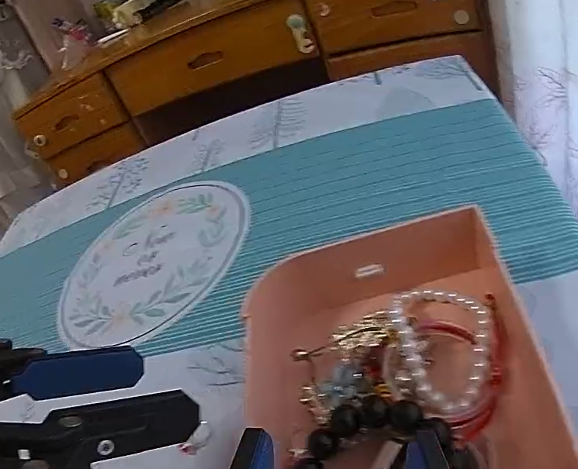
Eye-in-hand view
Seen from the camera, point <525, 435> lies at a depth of 0.183 metres.
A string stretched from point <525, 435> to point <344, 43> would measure 0.917 metres.
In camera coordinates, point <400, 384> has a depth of 0.207 metres.
